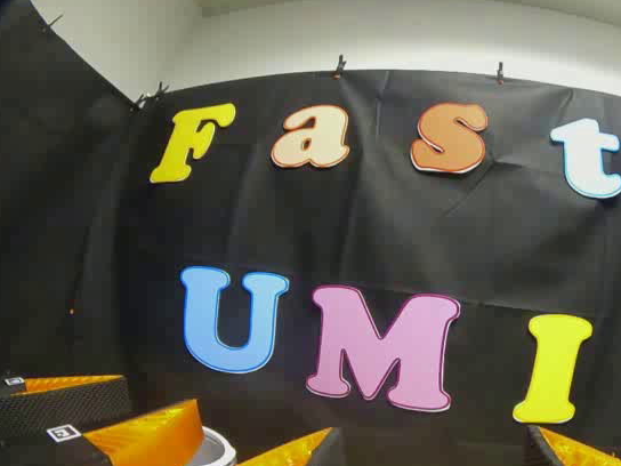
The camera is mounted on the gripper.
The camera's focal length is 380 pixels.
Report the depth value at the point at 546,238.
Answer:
69.3 cm
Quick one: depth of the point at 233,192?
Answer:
100.5 cm
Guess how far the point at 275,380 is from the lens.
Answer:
83.6 cm
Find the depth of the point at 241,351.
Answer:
88.1 cm
